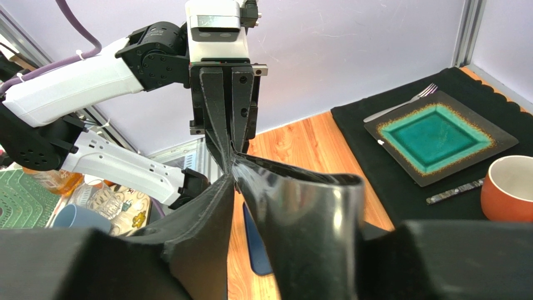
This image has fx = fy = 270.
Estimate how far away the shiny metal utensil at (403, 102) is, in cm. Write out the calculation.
Actual span ≈ 20.9 cm
Opposite edges: (365, 122), (436, 85)
Apparent span = √((436 - 365)² + (122 - 85)²) = 80 px
Depth = focal length × actual span / apparent span = 270 × 20.9 / 80 = 70.5 cm
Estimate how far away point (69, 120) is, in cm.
42.3
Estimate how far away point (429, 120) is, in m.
0.616
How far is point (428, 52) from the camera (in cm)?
74.3
